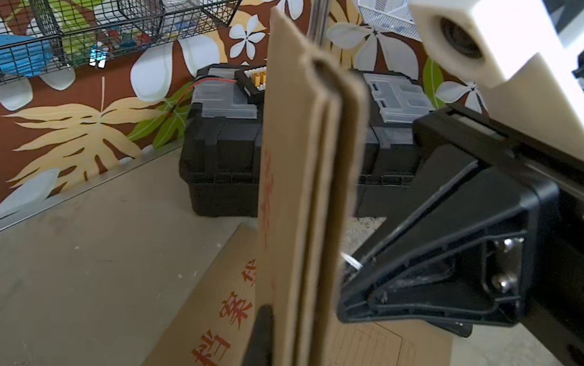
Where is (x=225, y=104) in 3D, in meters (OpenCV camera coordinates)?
(-0.099, -0.112, 0.518)

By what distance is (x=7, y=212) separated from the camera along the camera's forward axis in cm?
59.2

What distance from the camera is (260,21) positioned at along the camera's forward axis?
0.73m

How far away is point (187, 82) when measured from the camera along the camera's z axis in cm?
69.1

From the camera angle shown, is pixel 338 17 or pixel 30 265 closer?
pixel 30 265

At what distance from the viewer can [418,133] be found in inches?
7.24

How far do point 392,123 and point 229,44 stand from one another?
1.240 ft

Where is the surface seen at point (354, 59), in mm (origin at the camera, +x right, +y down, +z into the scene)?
(152, -281, 832)

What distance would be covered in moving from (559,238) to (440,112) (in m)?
0.07

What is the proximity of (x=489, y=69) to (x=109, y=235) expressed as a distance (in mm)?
589

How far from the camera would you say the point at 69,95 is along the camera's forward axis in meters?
0.55

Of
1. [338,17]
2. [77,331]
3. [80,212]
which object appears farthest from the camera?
[338,17]

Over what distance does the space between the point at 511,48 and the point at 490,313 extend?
4.19 inches

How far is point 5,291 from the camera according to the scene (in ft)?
1.63

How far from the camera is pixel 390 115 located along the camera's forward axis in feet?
1.78

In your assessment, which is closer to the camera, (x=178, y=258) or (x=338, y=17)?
(x=178, y=258)

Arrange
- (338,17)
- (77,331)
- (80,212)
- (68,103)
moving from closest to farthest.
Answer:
1. (77,331)
2. (68,103)
3. (80,212)
4. (338,17)

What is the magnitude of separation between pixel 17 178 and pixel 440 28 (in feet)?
2.21

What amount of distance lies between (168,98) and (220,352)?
0.43 m

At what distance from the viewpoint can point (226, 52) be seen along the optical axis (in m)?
0.71

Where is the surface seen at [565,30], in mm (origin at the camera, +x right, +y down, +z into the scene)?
(83, -44, 104)

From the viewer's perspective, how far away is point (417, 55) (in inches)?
27.65

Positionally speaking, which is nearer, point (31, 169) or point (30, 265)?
point (30, 265)
